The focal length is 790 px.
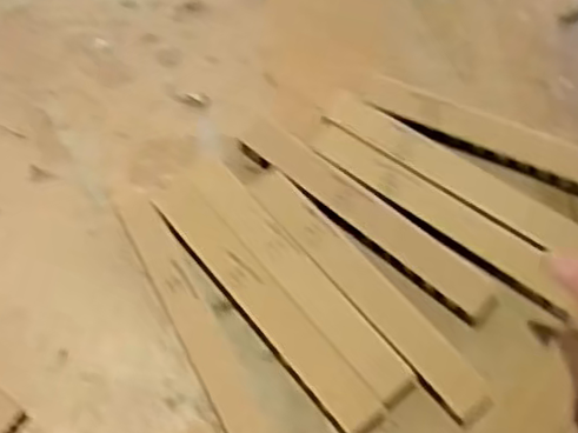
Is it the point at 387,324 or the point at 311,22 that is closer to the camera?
the point at 387,324

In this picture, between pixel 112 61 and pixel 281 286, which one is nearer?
pixel 281 286

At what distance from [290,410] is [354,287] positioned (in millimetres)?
88

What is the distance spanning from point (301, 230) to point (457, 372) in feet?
0.431

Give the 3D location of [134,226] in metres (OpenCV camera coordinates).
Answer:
(-0.105, 0.007, 0.530)

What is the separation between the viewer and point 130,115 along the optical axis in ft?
1.902

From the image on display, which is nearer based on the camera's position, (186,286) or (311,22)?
(186,286)

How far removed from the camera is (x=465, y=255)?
0.540m

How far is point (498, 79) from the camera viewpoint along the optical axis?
1.999 feet

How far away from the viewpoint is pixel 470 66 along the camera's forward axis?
24.09 inches

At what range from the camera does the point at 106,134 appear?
0.572 m

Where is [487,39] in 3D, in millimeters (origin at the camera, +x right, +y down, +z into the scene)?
(152, -137, 625)

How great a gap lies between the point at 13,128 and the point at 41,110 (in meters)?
0.026

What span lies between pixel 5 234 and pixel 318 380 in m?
0.235

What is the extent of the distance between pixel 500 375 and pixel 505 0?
1.001ft

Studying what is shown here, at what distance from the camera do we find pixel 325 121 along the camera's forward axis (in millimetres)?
573

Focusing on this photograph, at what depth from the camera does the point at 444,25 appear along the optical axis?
24.64 inches

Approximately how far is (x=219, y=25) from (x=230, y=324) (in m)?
0.250

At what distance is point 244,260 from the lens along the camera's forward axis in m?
0.522

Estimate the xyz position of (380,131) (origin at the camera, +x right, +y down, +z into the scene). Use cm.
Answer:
(6.5, -6.1, 57.1)

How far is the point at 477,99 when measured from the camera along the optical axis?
59.7 centimetres
